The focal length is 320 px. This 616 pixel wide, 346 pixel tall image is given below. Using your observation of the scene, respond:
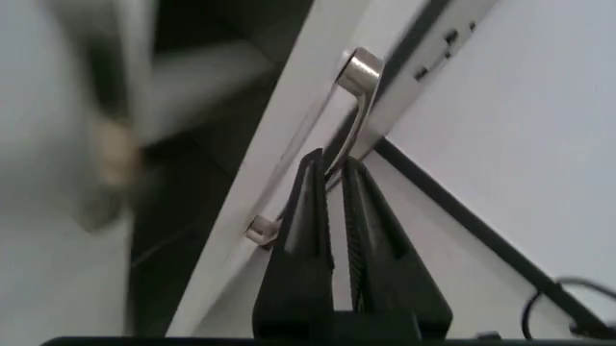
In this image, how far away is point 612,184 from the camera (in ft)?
2.132
